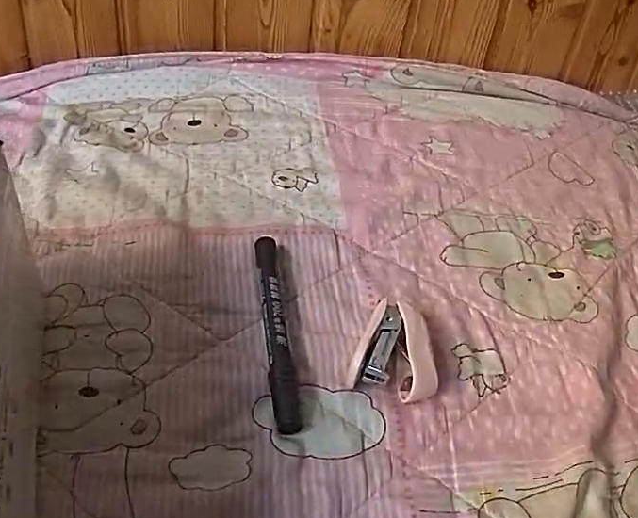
| estimated depth of the surface at (545, 60) | 22.8in |
| closer to viewer the surface at (171, 27) vs the surface at (630, 293) | the surface at (630, 293) |
| farther object (the surface at (218, 234) | the surface at (515, 202)) | the surface at (515, 202) |
